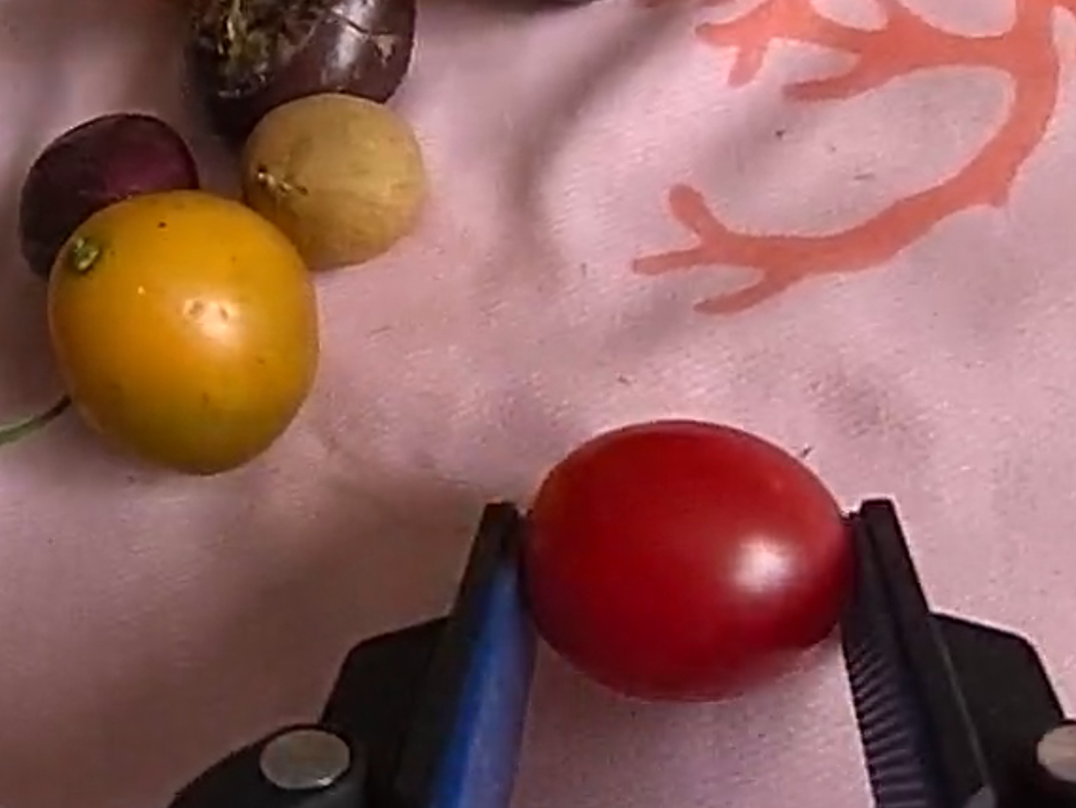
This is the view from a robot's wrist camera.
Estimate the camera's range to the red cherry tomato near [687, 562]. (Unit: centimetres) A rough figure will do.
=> 10 centimetres
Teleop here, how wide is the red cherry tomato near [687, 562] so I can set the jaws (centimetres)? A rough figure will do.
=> 3 centimetres
